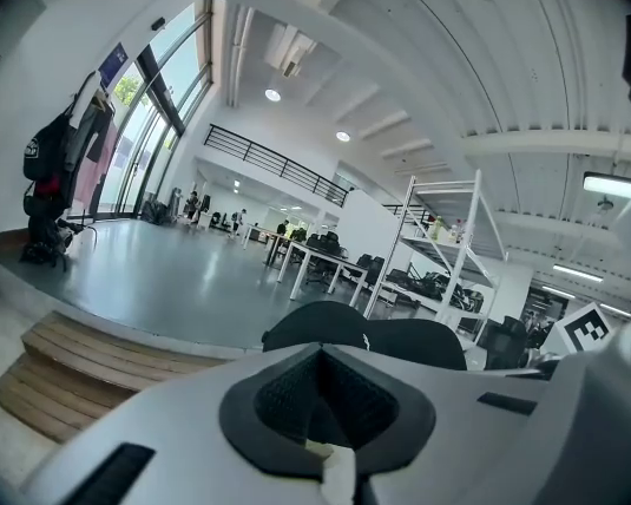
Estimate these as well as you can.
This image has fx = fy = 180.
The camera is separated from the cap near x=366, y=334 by 0.20 metres.
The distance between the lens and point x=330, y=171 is 7.45 metres.
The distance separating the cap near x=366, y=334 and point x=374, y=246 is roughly 6.37 metres.
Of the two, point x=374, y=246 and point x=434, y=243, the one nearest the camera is point x=434, y=243.
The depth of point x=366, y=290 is 5.08 metres.
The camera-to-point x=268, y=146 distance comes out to 6.18 metres.
